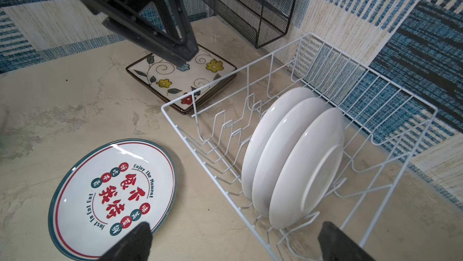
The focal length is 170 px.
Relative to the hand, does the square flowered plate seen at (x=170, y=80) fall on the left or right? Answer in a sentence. Relative to the end effector, the square flowered plate seen at (x=170, y=80) falls on the left.
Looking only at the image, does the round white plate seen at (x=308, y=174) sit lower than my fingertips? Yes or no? No.
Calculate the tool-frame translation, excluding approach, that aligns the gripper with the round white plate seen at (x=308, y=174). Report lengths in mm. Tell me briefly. Shift 93 millimetres right and 55 millimetres down.
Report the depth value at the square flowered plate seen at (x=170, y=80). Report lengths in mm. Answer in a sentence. From where the picture was taken, the square flowered plate seen at (x=170, y=80) is about 452 millimetres away.
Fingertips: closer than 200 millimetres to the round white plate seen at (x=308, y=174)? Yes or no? yes
